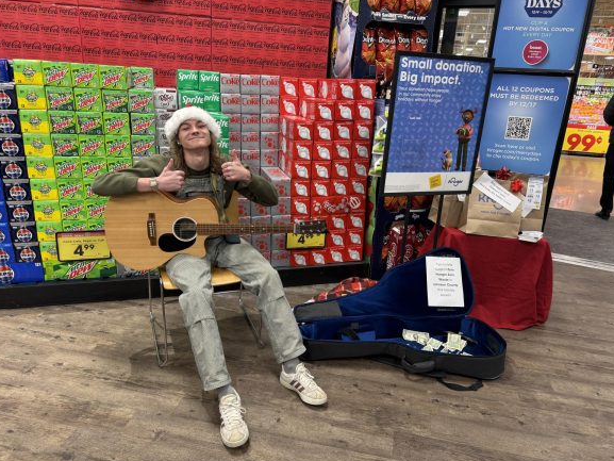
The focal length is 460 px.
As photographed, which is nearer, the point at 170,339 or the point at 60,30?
the point at 170,339

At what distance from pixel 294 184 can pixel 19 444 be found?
2181 mm

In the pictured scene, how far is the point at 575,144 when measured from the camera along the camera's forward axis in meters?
12.0

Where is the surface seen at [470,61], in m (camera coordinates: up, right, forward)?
(0.91, 0.88, 2.45)

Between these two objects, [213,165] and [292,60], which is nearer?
[213,165]

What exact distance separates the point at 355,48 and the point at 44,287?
2792 mm

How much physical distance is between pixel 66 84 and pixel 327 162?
174 centimetres

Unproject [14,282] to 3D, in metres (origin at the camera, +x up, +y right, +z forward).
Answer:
(-0.34, -1.91, 2.99)

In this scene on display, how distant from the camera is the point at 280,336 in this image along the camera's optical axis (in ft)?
7.56

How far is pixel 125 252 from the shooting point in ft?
7.63

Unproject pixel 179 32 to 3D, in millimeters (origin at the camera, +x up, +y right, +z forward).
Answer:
(1726, -1113, 3980)

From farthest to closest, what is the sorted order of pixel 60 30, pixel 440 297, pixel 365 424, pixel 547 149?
pixel 60 30 > pixel 547 149 > pixel 440 297 > pixel 365 424

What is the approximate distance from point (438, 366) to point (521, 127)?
1.73 metres

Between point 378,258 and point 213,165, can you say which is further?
point 378,258

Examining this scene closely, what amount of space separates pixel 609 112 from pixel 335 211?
4.18 meters

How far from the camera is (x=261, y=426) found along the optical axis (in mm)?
2068

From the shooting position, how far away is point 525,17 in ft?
9.75

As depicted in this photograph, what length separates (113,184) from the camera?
7.39 ft

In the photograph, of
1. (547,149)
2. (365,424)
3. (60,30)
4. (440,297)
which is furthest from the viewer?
(60,30)

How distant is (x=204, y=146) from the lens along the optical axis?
2.37 meters

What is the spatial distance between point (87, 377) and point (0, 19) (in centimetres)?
299

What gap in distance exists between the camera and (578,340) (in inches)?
117

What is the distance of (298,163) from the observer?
10.8ft
